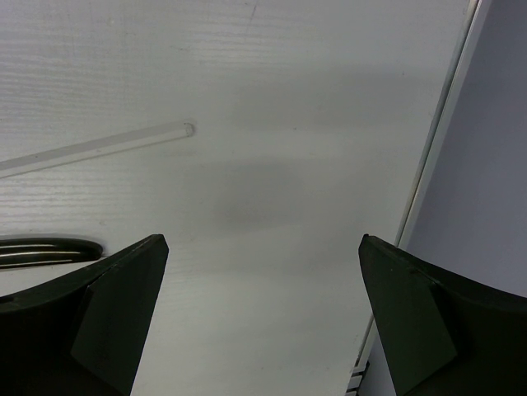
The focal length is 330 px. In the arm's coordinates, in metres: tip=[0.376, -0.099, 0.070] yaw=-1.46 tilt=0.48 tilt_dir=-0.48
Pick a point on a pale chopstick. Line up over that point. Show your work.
Pale chopstick: pixel (99, 147)
Spot straight below the gripper: (233, 184)
Gap right in the picture ≈ -0.072 m
Gap up in the picture ≈ 0.032 m
Picture right, in the arm's axes = (cos(yaw), sin(yaw)) = (cos(-1.46), sin(-1.46)) = (0.111, -0.994)
Picture up, in the arm's axes = (-sin(yaw), cos(yaw)) = (0.994, 0.111)
Move = gap right * picture right + gap up * picture up = -0.072 * (0.111, -0.994) + 0.032 * (0.994, 0.111) = (0.024, 0.075) m
Target = tip + move = (0.376, -0.099) + (0.024, 0.075) = (0.400, -0.024) m
Length of the move = sqrt(0.024^2 + 0.075^2) = 0.079 m
Lined up to begin with (within 0.02 m)? 0.079 >= 0.02, so no
